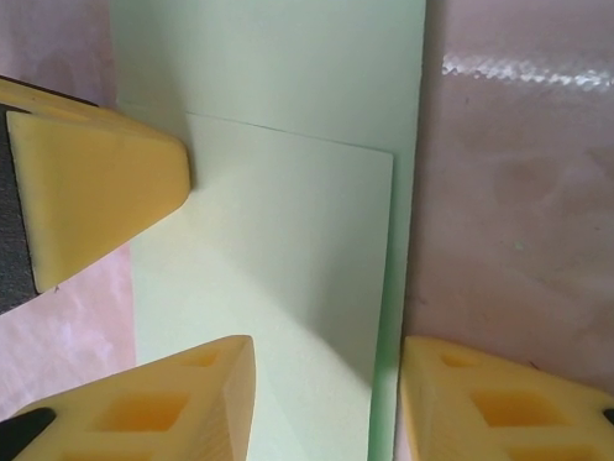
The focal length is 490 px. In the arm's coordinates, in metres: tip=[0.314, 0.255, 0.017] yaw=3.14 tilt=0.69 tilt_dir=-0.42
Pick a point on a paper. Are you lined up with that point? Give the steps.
Paper: pixel (278, 21)
Spot straight below the gripper: (354, 340)
Error right in the picture ≈ -0.017 m
Error up in the picture ≈ 0.064 m
Picture right, in the arm's axes = (cos(yaw), sin(yaw)) = (cos(3.14), sin(3.14)) = (-1.000, 0.002)
Picture up, in the arm's axes = (-sin(yaw), cos(yaw)) = (-0.002, -1.000)
Move = error right · picture right + error up · picture up = -0.017 · (-1.000, 0.002) + 0.064 · (-0.002, -1.000) = (0.017, -0.064) m
Goal = tip + move = (0.314, 0.255) + (0.017, -0.064) = (0.331, 0.191) m
Distance to move = √(0.017² + (-0.064)²) = 0.066 m
Lined up (within 0.02 m)? 0.066 ≥ 0.02, so no
